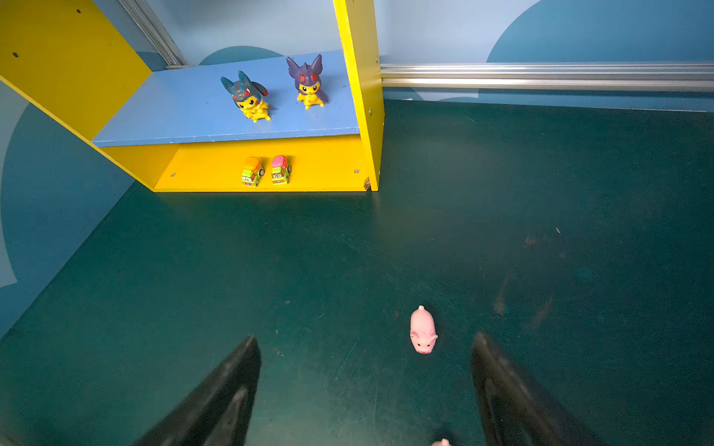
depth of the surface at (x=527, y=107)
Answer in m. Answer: 0.513 m
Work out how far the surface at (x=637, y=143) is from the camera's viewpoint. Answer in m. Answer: 0.428 m
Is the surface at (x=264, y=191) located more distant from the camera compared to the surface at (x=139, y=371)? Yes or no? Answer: Yes
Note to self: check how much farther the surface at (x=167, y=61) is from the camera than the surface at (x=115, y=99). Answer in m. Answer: 0.195 m
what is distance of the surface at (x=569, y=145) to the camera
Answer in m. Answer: 0.450 m
